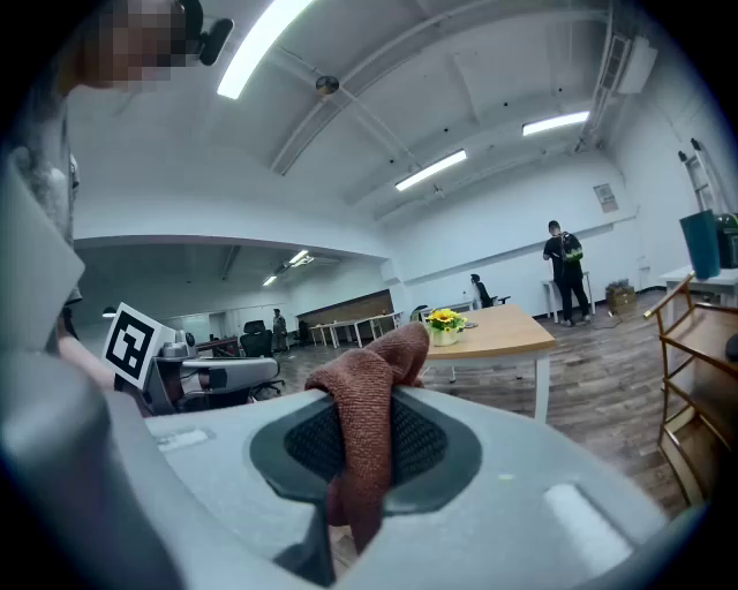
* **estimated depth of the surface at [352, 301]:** 547 centimeters
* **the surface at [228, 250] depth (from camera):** 412 centimeters
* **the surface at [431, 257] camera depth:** 385 centimeters
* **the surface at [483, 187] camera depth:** 291 centimeters
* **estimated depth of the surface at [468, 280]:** 351 centimeters
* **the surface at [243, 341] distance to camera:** 210 centimeters
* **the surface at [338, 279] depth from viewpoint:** 573 centimeters
